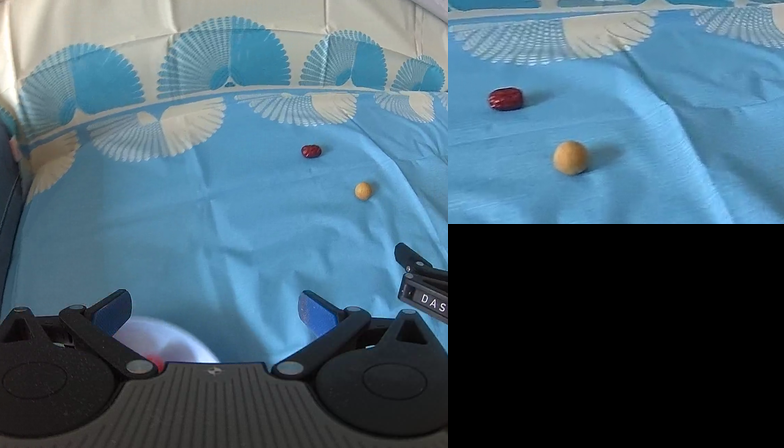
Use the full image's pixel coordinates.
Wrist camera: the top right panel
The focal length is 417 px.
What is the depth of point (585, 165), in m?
0.315
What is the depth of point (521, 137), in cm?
34.8
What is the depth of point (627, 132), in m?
0.349
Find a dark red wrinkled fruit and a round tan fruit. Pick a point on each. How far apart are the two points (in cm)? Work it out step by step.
Dark red wrinkled fruit: pixel (505, 100), depth: about 37.1 cm
Round tan fruit: pixel (571, 158), depth: about 31.0 cm
Difference across the image: about 8.3 cm
Depth difference = 37.1 - 31.0 = 6.1 cm
Distance = sqrt(difference across the image^2 + depth difference^2) = sqrt(8.3^2 + 6.1^2) = 10.3 cm
